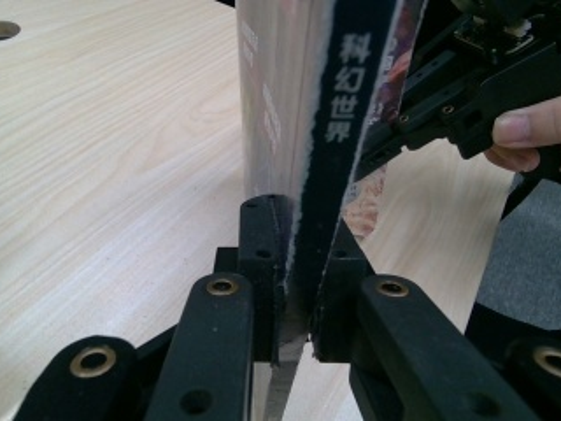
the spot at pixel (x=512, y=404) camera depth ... 5 centimeters
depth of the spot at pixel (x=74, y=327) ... 20 centimeters
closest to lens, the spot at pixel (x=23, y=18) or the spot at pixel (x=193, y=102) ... the spot at pixel (x=193, y=102)
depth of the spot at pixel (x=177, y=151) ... 30 centimeters
